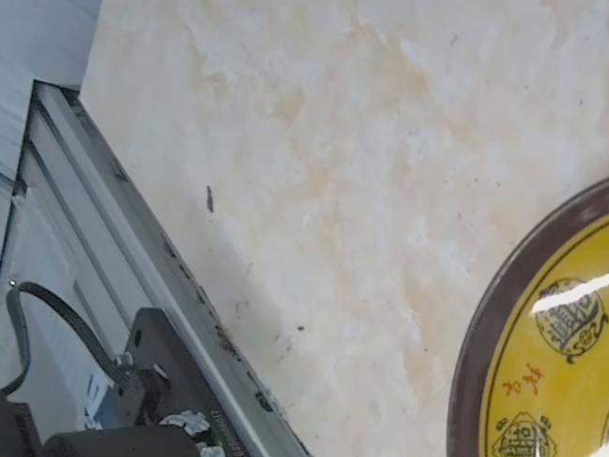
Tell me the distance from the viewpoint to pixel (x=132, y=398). 0.371 m.
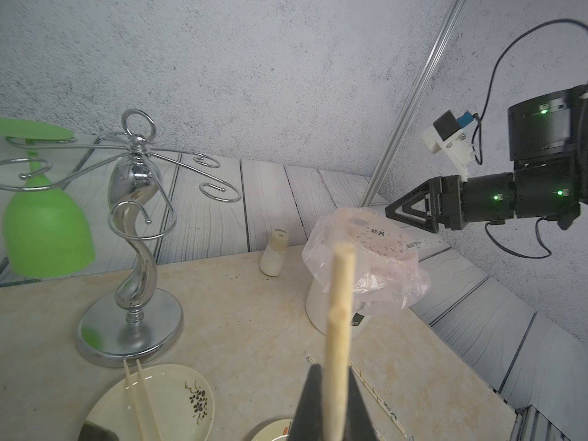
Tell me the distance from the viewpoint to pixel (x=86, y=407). 0.356 m.
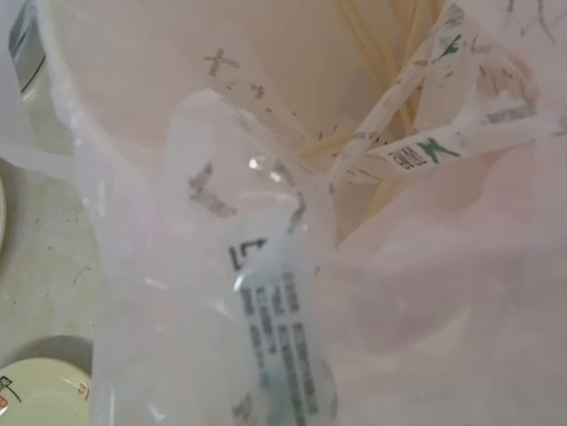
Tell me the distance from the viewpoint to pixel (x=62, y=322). 0.417 m.
